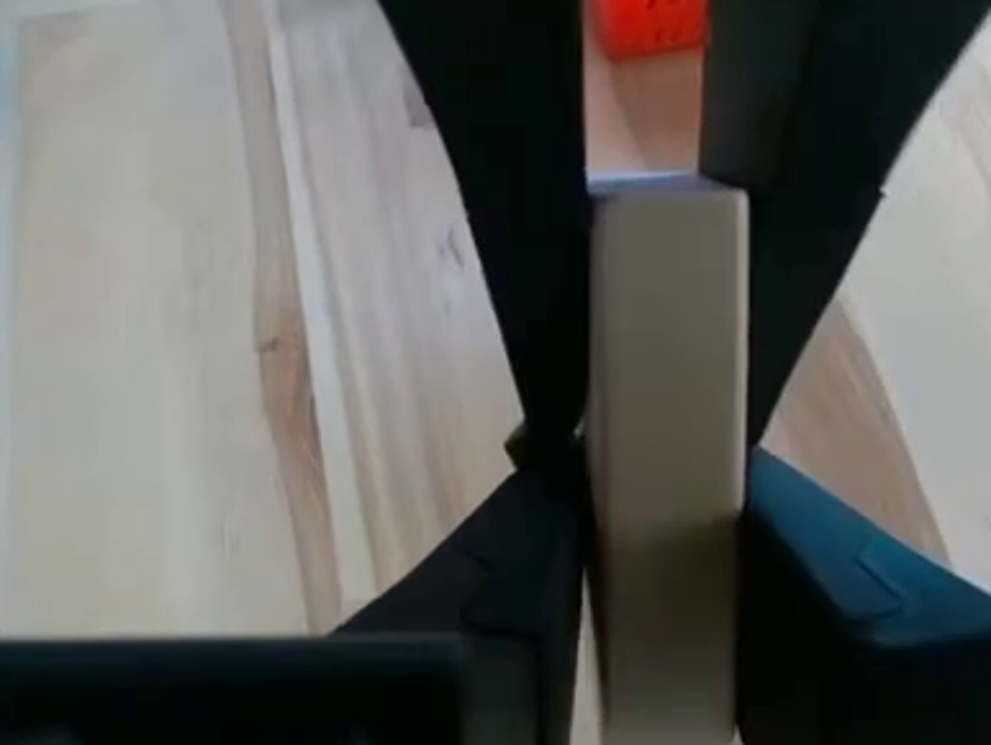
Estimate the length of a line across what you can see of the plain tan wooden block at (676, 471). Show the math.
Real size ≈ 1.5 cm
Endpoints: (592, 469), (744, 473)
Size in pixels = √((744 − 592)² + (473 − 469)²) = 152 px
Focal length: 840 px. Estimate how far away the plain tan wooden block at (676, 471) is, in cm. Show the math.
Depth = focal length × real size ÷ size in pixels = 840 × 1.5 ÷ 152 = 8.3 cm
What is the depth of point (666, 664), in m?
0.086
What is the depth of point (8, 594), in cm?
22.8
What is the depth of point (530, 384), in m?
0.089
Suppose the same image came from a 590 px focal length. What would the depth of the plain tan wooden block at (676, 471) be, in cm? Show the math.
Depth = focal length × real size ÷ size in pixels = 590 × 1.5 ÷ 152 = 5.8 cm
